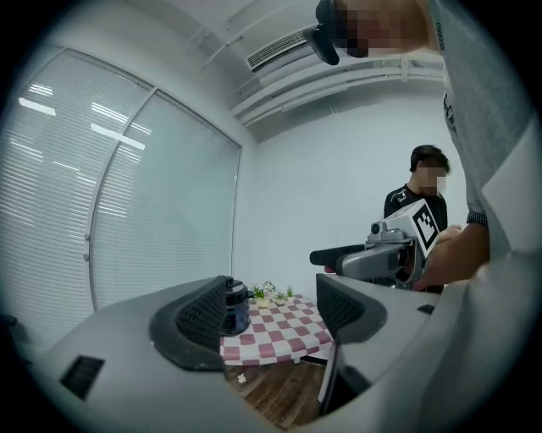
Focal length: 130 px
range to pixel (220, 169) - 1.165 m
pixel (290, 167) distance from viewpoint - 1.336 m
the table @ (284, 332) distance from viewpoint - 0.493 m
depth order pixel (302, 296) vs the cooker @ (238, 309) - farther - pixel (302, 296)
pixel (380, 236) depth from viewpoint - 0.171 m
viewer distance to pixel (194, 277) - 0.818 m
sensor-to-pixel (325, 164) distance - 1.130 m
